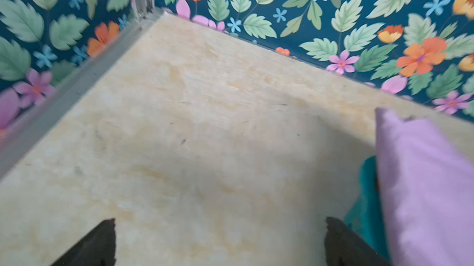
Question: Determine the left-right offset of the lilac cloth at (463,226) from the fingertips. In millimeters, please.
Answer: right by 170

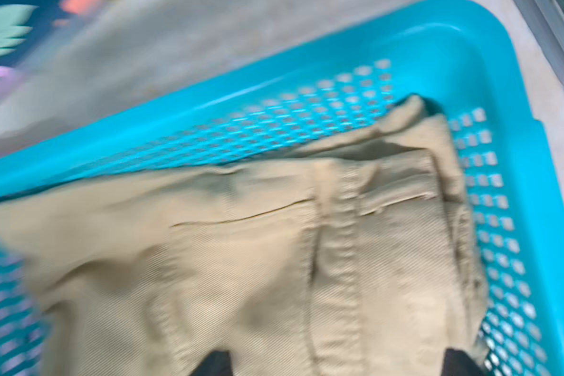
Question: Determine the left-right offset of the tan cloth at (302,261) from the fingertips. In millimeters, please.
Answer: left by 13

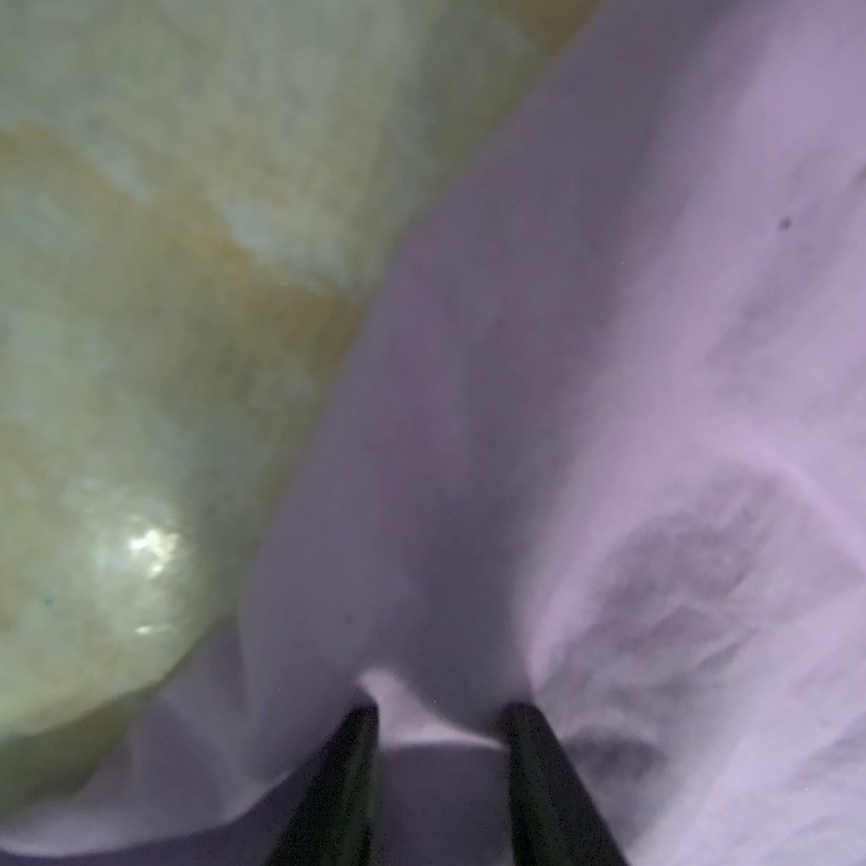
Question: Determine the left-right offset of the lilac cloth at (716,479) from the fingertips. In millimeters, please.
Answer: right by 47

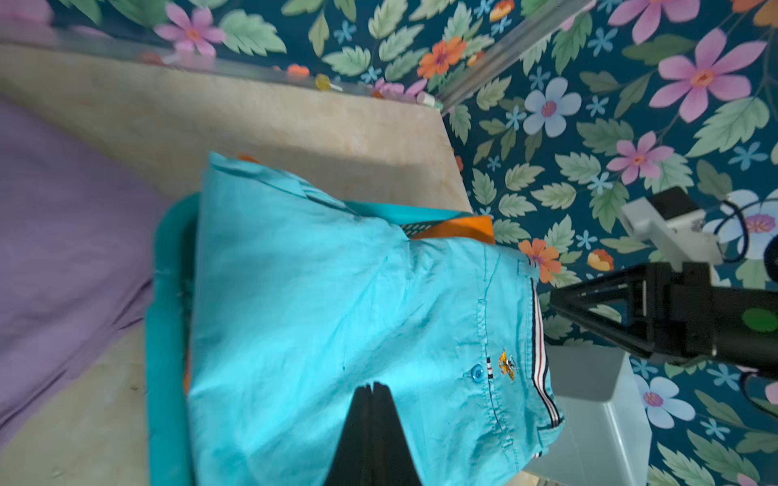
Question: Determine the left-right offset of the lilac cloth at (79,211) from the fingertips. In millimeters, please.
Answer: left by 222

